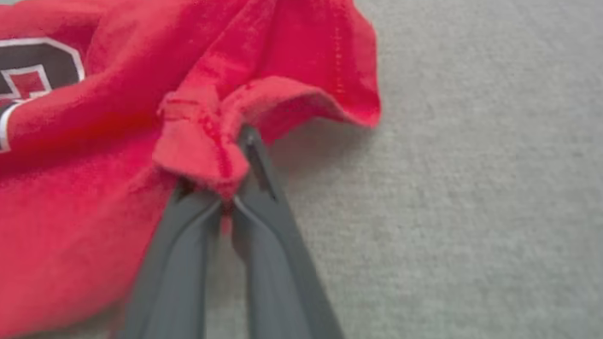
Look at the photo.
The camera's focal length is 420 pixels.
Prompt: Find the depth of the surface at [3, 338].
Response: about 121 mm

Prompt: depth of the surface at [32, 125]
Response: about 138 mm

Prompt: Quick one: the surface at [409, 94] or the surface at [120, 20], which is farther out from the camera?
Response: the surface at [409, 94]

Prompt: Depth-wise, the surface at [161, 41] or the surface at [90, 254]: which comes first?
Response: the surface at [90, 254]

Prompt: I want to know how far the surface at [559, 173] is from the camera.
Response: about 157 mm

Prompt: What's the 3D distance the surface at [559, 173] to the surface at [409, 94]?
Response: about 59 mm

